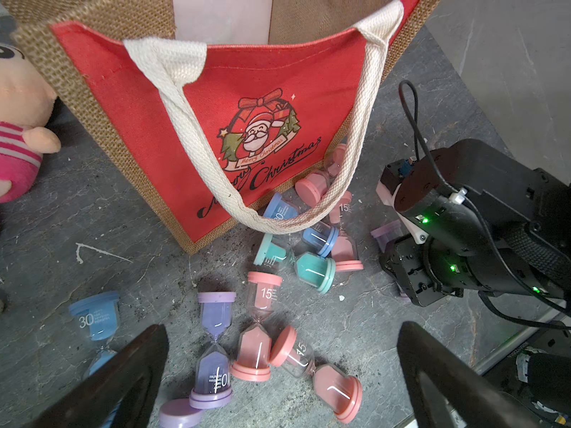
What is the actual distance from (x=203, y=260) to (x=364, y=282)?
230 mm

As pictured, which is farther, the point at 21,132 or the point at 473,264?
the point at 21,132

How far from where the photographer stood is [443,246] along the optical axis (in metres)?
0.235

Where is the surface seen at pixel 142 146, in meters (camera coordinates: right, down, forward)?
(-0.098, -0.044, 0.161)

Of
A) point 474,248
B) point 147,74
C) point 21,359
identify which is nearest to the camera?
point 147,74

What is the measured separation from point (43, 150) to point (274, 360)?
1.135 ft

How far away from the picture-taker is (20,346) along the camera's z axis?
10.04 inches

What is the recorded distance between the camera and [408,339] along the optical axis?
0.090 meters

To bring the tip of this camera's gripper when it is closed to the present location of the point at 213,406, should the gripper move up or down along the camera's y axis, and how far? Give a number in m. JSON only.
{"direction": "down", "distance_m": 0.131}

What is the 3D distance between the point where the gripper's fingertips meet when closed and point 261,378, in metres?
0.199

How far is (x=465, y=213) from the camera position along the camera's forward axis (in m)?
0.171

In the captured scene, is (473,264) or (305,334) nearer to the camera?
(473,264)

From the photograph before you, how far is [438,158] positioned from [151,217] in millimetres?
326

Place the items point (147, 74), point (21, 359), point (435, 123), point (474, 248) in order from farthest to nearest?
point (435, 123), point (21, 359), point (474, 248), point (147, 74)

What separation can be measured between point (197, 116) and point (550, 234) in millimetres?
237

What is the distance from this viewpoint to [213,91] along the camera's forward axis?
14.8 cm

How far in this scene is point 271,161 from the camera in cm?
26.8

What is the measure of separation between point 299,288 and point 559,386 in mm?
337

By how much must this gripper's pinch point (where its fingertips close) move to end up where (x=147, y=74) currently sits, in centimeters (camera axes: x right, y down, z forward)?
(-6.6, -11.1, 1.6)

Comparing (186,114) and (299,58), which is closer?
(186,114)

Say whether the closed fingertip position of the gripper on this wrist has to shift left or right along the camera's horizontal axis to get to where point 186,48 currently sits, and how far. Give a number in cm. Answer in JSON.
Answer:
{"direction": "left", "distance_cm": 4.8}

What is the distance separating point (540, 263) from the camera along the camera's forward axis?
0.158m

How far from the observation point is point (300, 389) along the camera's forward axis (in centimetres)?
30.0

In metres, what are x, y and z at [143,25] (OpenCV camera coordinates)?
(-0.084, -0.104, 0.136)

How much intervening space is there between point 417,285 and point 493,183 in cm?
14.2

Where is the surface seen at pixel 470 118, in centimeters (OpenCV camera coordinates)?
(39.4, -19.1, 51.0)

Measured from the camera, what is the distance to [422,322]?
35.4cm
